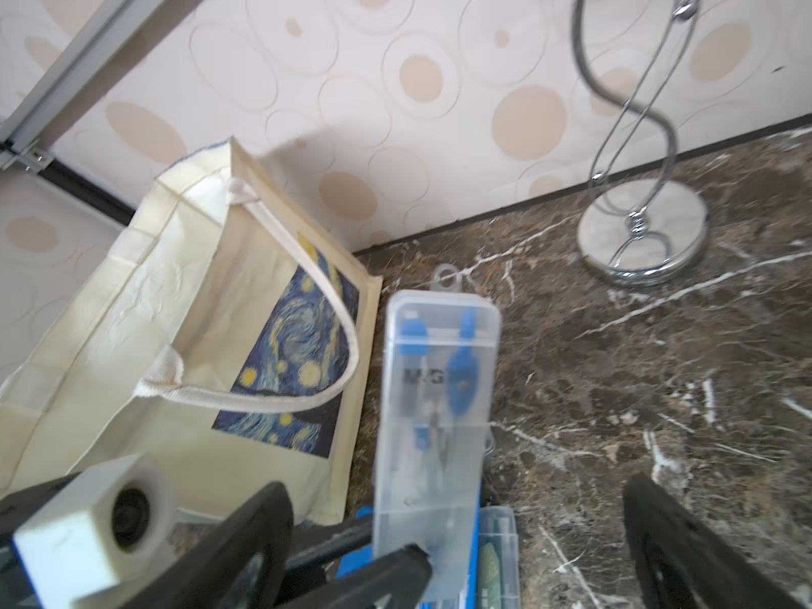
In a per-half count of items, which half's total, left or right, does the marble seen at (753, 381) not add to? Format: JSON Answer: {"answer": "left"}
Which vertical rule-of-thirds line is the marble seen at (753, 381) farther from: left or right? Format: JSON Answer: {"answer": "left"}
